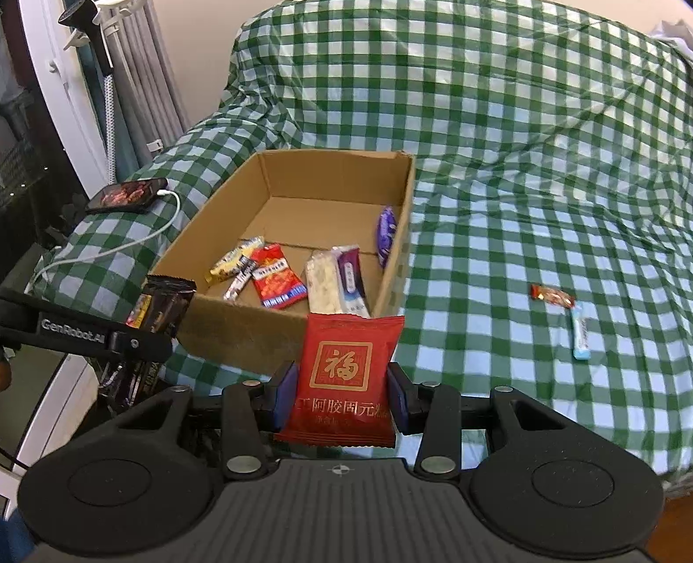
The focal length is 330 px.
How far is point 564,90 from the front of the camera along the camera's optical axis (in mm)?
509

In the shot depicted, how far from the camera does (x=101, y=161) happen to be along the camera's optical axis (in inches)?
34.98

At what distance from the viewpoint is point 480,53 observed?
53.3 cm

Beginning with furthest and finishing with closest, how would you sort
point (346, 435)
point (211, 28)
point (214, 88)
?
point (214, 88)
point (211, 28)
point (346, 435)

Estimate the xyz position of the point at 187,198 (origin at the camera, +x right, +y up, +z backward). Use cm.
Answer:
(-26.0, 13.8, -48.5)

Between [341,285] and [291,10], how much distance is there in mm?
679

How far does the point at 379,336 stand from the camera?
5.72 inches

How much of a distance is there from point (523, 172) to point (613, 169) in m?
0.24

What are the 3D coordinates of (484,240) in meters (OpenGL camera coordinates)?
(0.233, 0.070, -0.520)

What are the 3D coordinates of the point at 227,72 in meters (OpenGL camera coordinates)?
(-0.379, 0.674, -0.855)

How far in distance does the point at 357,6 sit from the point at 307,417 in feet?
2.58

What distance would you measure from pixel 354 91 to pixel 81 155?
0.97 meters

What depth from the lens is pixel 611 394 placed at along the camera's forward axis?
0.30 meters

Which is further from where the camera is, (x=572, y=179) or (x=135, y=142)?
(x=135, y=142)

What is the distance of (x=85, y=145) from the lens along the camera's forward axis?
81.7 centimetres

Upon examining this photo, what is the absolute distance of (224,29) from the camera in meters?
0.74

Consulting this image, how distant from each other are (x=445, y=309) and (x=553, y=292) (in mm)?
172

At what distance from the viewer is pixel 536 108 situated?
55.1cm

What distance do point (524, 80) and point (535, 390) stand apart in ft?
2.02

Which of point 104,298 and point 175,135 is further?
point 175,135

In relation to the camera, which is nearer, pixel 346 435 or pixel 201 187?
pixel 346 435

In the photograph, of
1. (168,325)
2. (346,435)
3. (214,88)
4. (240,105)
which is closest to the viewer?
(346,435)

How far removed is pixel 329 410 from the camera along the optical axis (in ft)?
0.40
